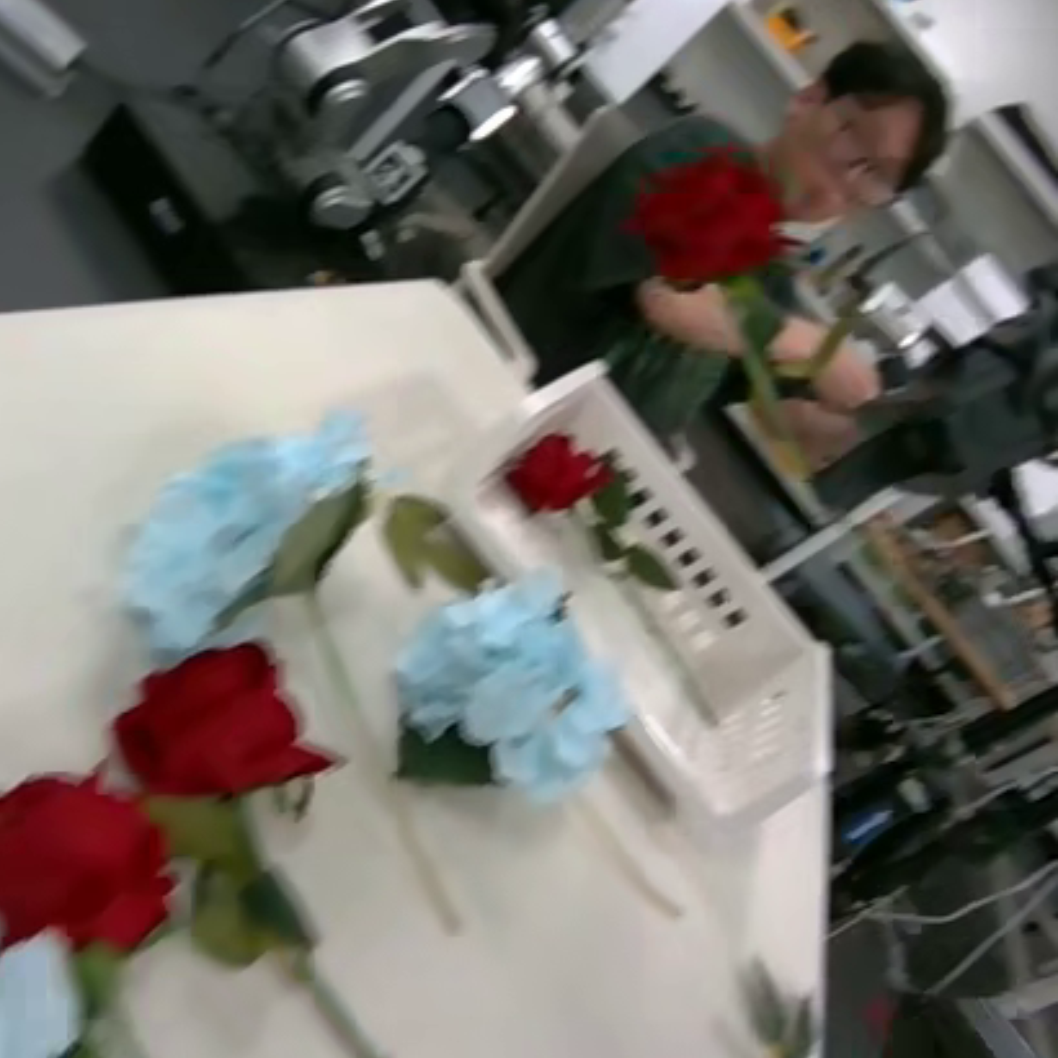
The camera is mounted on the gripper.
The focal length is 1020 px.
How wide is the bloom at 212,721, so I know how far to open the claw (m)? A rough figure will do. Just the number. 0.07
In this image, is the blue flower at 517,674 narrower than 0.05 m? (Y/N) N
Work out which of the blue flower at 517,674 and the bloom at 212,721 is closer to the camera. bloom
